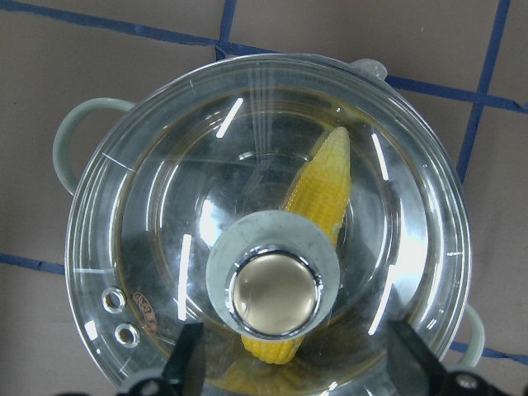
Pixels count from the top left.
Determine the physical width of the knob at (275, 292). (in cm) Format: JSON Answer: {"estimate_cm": 3.9}
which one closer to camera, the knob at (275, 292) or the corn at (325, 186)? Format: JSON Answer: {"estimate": "knob"}
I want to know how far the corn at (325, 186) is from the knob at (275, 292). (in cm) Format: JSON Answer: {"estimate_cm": 11.7}
